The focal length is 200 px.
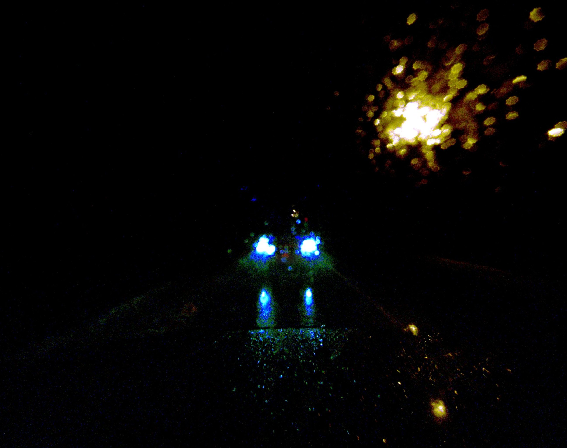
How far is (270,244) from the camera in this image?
6.61 metres

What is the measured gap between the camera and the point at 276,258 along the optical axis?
612cm

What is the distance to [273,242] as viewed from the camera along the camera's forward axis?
265 inches

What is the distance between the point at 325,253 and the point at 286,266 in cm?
565

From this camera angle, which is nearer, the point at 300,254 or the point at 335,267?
the point at 300,254

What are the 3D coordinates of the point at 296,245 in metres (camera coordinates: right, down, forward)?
(0.37, 0.62, 6.38)

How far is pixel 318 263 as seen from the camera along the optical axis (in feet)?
27.3

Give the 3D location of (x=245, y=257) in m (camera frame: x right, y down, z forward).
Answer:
(-2.05, 1.62, 10.40)

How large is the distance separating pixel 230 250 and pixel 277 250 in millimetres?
7522

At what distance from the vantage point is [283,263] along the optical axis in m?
5.99

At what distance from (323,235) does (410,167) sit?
17.0m

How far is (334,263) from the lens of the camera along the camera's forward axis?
8.45 meters

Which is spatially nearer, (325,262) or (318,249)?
(325,262)

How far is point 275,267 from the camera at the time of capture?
6.20 meters

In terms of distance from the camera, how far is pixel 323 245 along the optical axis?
15.3 meters

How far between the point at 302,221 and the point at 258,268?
71.3 meters

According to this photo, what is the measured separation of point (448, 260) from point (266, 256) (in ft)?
25.4

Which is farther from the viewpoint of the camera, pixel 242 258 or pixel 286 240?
pixel 242 258

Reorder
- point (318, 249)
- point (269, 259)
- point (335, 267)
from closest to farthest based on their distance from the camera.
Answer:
1. point (269, 259)
2. point (335, 267)
3. point (318, 249)

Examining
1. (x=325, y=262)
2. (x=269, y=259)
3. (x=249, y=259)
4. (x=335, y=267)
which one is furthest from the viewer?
(x=249, y=259)

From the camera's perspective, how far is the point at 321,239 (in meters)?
20.3

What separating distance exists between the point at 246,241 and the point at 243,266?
410 inches

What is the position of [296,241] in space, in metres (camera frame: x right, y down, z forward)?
(0.43, 0.52, 6.91)
